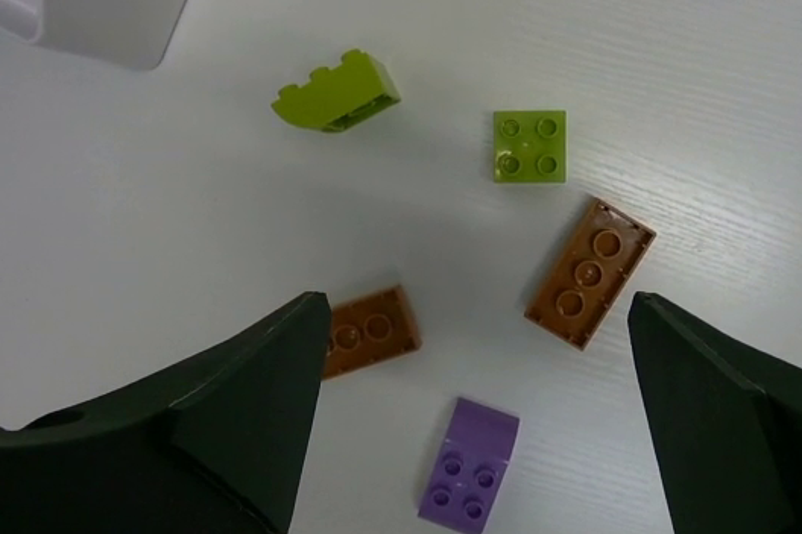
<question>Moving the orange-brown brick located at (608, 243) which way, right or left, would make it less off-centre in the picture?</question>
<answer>left</answer>
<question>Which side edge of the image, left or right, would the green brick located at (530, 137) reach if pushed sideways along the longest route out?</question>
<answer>left</answer>
